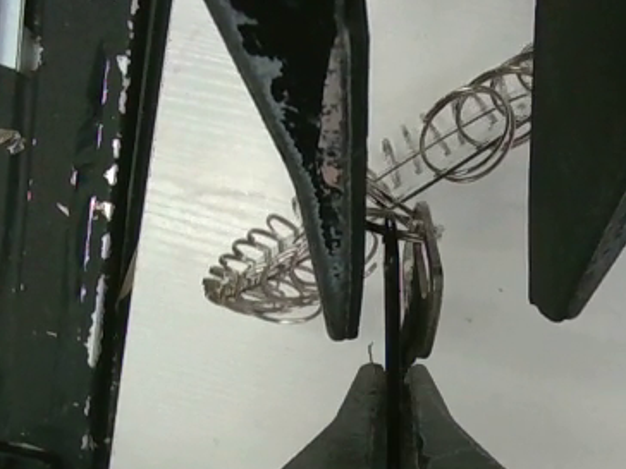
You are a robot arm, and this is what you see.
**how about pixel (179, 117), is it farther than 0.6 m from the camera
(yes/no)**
No

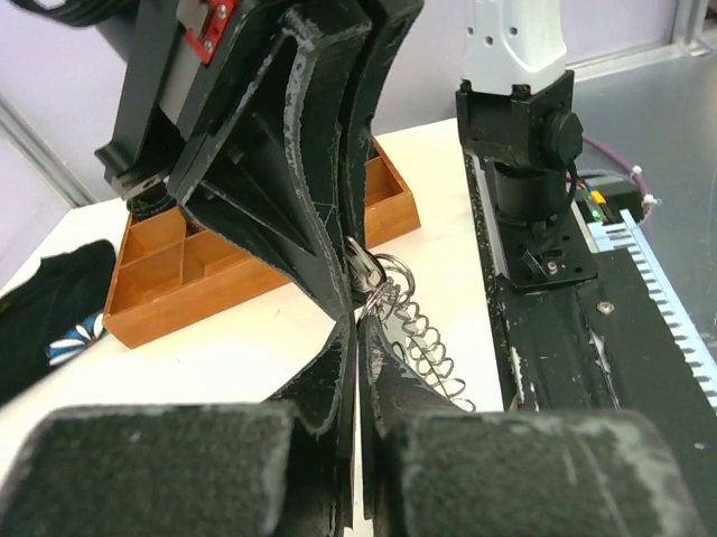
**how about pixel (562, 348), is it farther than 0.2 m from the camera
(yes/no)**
Yes

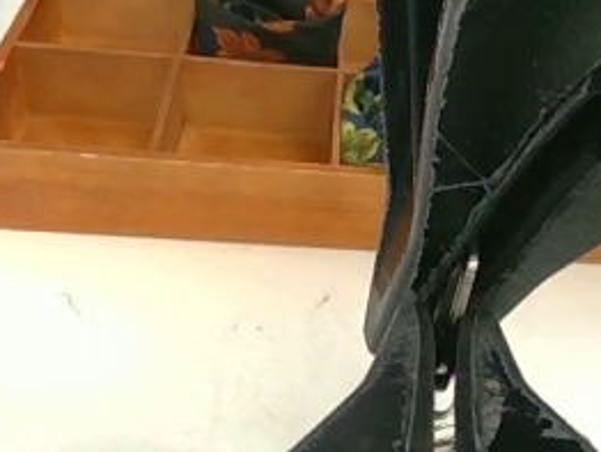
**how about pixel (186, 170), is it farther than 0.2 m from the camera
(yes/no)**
Yes

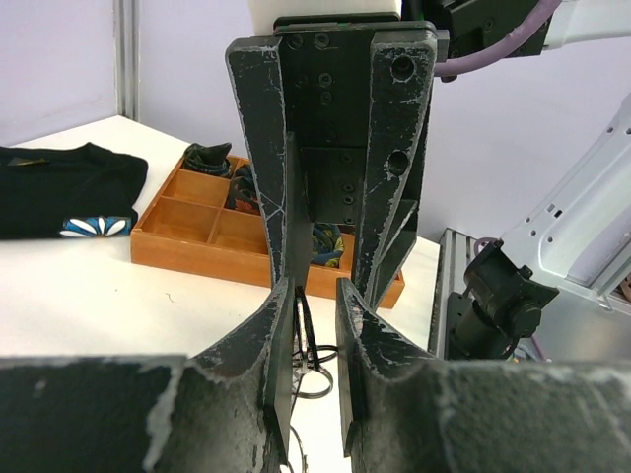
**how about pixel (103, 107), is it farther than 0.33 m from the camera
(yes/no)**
Yes

